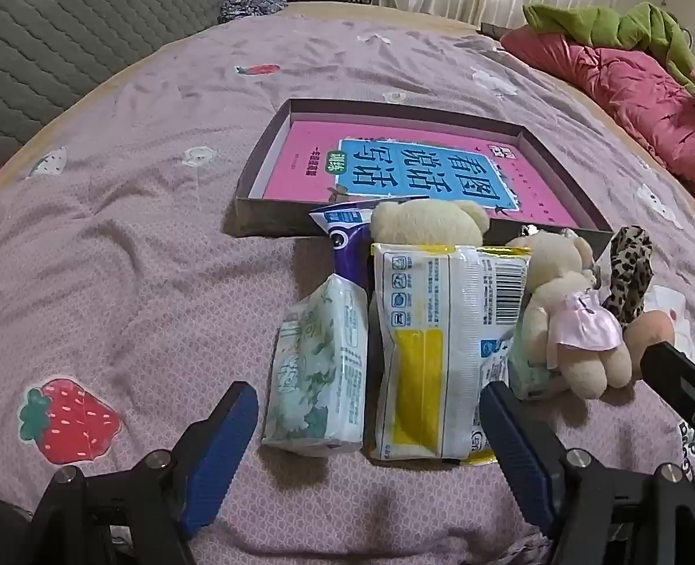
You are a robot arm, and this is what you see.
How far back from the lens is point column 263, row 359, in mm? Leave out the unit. 188
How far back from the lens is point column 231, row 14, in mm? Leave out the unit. 1000
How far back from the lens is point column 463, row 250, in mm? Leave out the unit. 155
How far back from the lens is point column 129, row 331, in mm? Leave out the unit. 189
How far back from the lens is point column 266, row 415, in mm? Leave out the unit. 169
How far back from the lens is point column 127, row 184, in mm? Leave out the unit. 282
